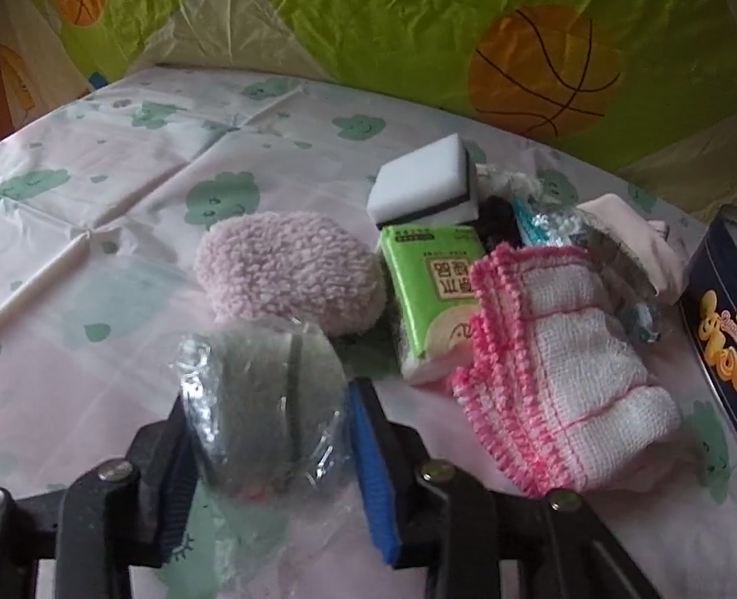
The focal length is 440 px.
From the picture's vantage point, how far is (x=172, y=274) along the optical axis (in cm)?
19.8

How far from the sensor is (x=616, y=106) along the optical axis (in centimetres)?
34.4

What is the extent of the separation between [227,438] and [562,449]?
0.11 m

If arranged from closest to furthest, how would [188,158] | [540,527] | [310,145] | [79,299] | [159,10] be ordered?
[540,527] → [79,299] → [188,158] → [310,145] → [159,10]

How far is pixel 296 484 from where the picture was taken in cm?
10.0

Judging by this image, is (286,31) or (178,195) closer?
(178,195)

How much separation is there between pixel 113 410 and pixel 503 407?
0.15m

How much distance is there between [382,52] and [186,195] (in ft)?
0.81

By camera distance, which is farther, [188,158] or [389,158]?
[389,158]

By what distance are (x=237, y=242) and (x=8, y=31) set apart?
684mm

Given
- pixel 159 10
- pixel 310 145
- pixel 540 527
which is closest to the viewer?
pixel 540 527

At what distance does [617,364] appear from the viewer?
15.9 centimetres

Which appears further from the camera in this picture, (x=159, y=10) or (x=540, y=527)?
(x=159, y=10)

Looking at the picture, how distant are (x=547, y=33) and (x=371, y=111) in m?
0.19

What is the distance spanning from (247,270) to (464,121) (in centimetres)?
32.4

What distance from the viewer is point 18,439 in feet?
0.39

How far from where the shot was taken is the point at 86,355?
15.5 centimetres

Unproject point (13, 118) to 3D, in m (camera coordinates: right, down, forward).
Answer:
(-0.561, -0.298, 0.483)

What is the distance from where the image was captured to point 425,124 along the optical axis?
396 mm

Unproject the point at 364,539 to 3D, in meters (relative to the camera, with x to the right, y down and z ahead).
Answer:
(0.002, 0.080, 0.131)

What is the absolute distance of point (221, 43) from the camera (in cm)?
39.3

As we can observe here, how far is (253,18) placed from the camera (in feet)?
1.19

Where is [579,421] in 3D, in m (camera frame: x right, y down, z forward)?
(0.079, 0.044, 0.142)
